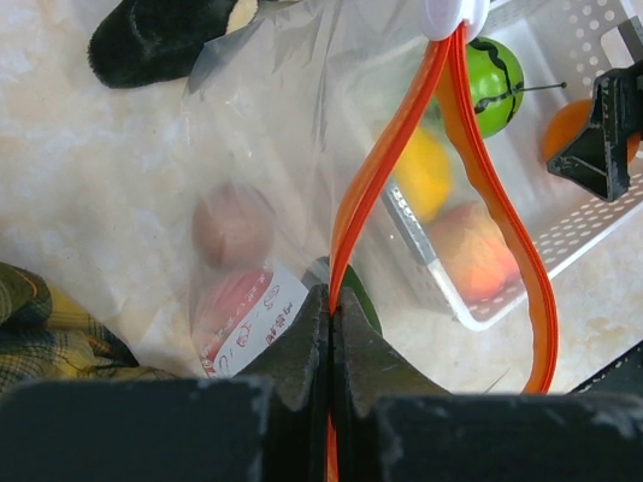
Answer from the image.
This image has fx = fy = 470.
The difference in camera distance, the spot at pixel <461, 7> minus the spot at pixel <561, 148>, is -29.5 centimetres.
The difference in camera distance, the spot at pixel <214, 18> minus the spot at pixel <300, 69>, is -9.3 centimetres.
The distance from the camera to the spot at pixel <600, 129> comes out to 35.3 centimetres.
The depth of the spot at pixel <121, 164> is 35.6 centimetres.
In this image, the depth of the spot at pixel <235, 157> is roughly 38.1 centimetres.
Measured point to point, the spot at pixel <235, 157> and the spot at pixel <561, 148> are 27.9 centimetres apart.
